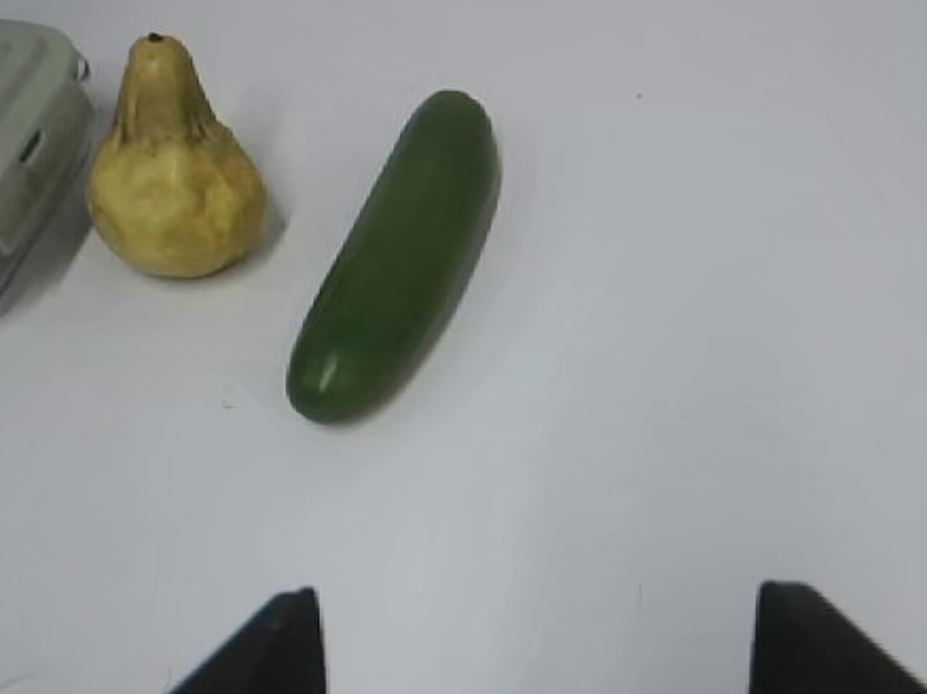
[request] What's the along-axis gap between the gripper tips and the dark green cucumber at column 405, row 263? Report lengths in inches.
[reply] 11.8
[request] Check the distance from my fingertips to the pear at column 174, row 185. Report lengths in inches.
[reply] 13.2
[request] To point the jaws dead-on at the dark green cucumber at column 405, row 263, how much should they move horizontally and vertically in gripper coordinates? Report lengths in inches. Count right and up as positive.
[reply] [-1.8, -1.2]
